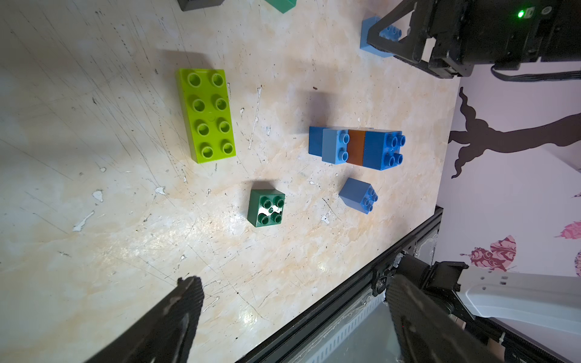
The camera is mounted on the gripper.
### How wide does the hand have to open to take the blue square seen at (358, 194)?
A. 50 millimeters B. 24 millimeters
A. 50 millimeters

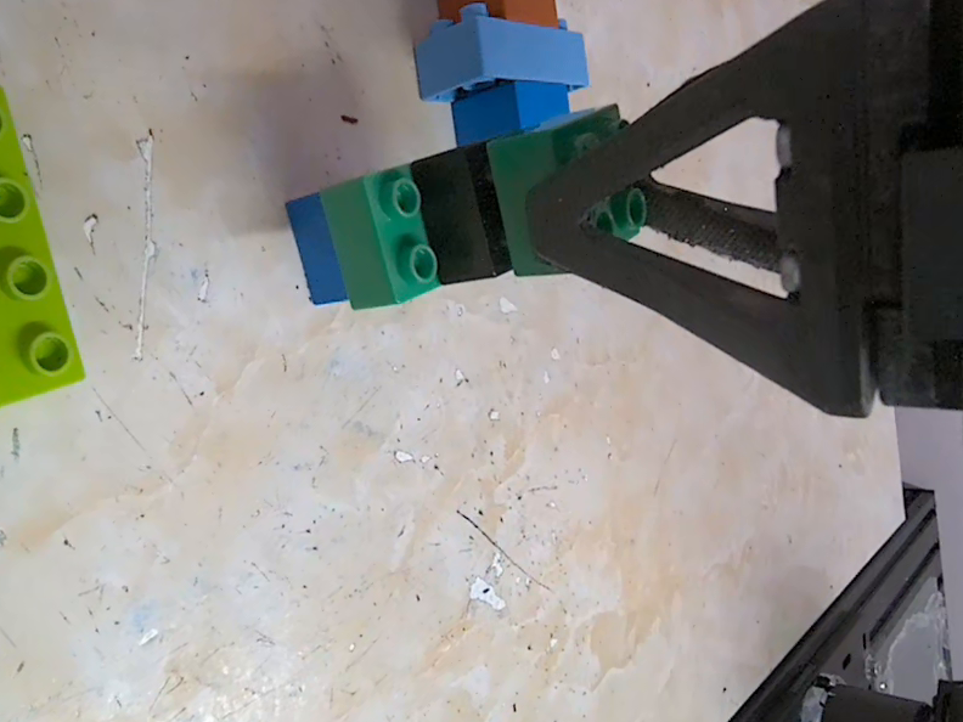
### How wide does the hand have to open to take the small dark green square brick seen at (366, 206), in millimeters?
24 millimeters

